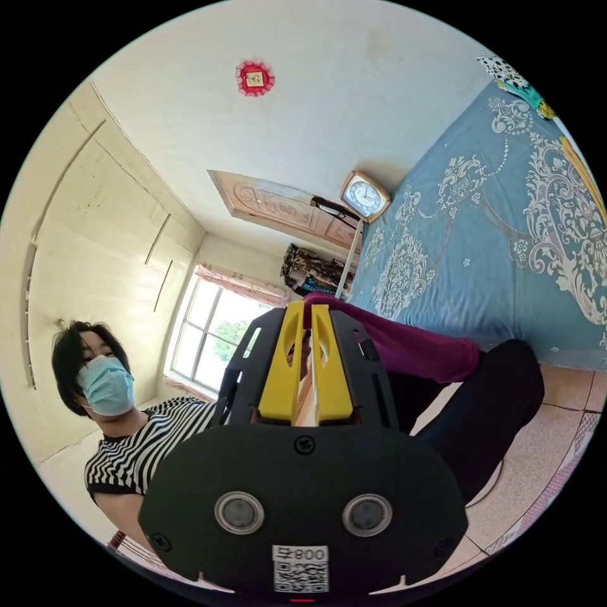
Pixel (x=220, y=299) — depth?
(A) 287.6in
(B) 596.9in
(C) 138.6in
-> C
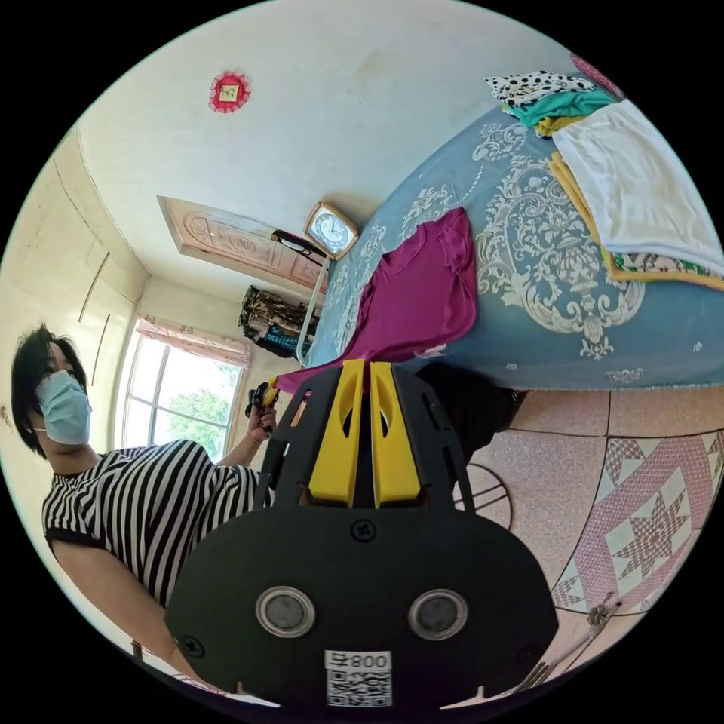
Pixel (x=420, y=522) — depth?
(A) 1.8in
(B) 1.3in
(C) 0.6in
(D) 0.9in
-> A
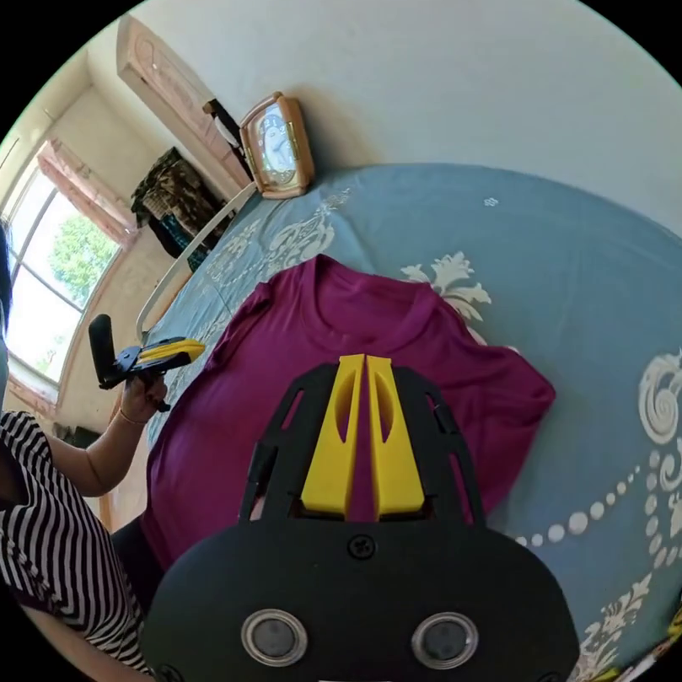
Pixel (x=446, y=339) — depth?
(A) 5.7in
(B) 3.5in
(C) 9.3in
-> C
